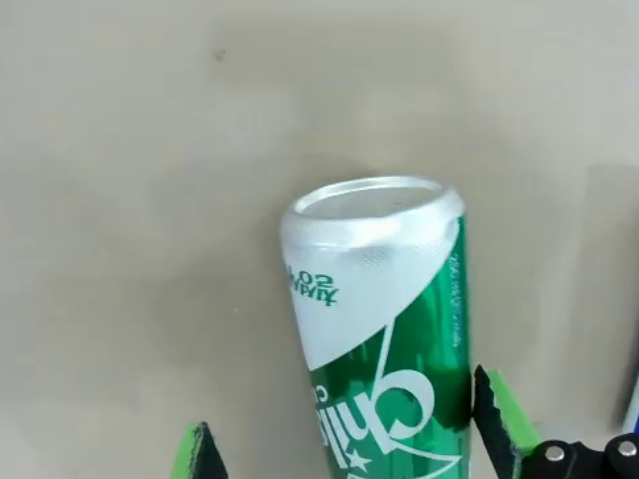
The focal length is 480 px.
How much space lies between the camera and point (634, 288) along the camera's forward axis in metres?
0.182

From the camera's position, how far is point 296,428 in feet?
0.602

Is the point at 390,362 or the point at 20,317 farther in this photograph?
the point at 20,317

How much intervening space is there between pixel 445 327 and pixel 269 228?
2.68 inches

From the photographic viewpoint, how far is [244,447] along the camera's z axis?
184 mm

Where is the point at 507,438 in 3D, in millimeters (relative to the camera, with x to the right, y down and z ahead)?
(45, 47, 100)

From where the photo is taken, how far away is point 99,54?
135mm

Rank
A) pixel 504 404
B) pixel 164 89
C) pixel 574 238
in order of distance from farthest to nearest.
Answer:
1. pixel 574 238
2. pixel 164 89
3. pixel 504 404

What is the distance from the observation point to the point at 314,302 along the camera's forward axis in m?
0.119

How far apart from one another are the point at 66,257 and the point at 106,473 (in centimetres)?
10.3

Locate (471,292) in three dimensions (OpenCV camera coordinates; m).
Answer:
(0.057, 0.019, 0.173)

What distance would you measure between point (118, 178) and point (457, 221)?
10.7 cm

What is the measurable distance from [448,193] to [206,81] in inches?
3.20

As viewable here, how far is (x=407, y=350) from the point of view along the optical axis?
0.117 metres

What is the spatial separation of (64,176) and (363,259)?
0.347 ft

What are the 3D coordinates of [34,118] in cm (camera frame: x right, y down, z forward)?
(-9.5, -4.2, 13.8)

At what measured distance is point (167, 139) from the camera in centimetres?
14.6

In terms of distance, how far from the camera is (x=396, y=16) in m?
0.142

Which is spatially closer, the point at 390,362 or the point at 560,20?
the point at 390,362

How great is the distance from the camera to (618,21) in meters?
0.147

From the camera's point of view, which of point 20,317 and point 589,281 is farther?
point 589,281

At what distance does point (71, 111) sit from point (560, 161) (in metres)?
0.172

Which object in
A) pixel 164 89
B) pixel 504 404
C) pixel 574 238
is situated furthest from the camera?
pixel 574 238
